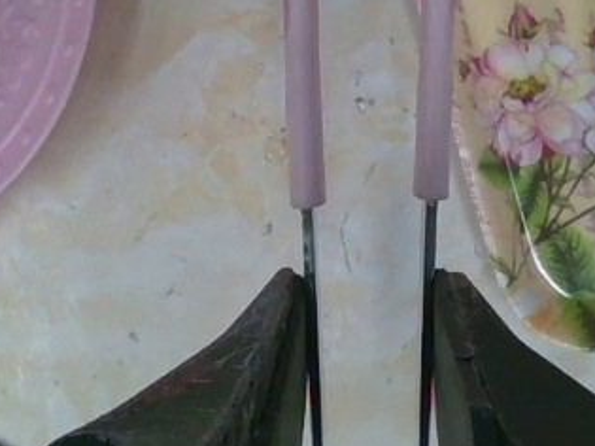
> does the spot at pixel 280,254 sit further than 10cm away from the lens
yep
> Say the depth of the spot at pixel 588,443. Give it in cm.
7cm
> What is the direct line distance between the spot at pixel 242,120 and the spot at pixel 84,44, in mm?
45mm
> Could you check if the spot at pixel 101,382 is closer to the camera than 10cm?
nope
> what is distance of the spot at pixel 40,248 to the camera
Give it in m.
0.24m
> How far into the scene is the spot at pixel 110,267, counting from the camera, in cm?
24cm
